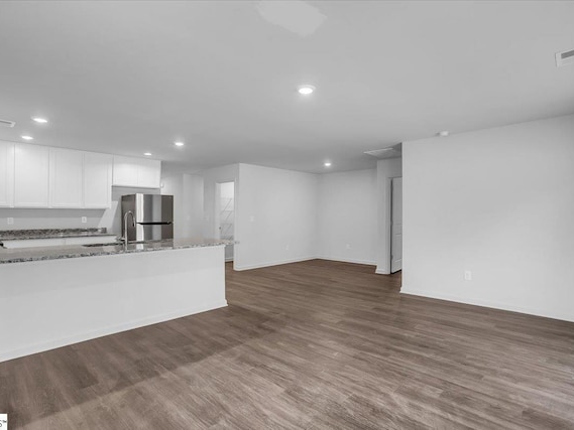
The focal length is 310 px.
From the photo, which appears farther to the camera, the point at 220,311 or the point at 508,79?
the point at 220,311

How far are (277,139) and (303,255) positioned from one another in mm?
4306

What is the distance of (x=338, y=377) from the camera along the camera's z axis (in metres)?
2.36

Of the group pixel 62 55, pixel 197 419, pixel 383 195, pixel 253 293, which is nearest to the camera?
pixel 197 419

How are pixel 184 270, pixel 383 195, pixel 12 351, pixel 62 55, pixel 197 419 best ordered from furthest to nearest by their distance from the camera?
pixel 383 195 > pixel 184 270 > pixel 12 351 > pixel 62 55 > pixel 197 419

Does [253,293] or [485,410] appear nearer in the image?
[485,410]

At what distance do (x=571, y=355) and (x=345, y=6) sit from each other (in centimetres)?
339

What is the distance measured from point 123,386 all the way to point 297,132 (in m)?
3.39

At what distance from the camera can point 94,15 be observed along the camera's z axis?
1.74m

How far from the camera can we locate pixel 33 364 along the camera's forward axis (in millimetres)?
2517

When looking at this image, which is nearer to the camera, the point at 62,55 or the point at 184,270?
the point at 62,55

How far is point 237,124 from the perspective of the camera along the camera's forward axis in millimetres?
3862

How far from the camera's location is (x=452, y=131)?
424cm

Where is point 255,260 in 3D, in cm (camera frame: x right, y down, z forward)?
(-72, 104, 704)

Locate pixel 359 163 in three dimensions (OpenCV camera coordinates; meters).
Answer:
(1.60, -1.14, 6.85)

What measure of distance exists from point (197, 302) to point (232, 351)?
1.33 meters

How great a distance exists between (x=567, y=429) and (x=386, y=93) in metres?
2.71

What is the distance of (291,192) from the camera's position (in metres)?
7.93

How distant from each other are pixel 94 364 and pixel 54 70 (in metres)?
2.39

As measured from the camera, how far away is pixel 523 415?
6.36 ft

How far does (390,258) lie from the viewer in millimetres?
6479

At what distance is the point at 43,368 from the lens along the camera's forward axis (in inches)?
96.2

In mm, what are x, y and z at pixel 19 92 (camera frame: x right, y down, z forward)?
(-2449, -1127, 2773)
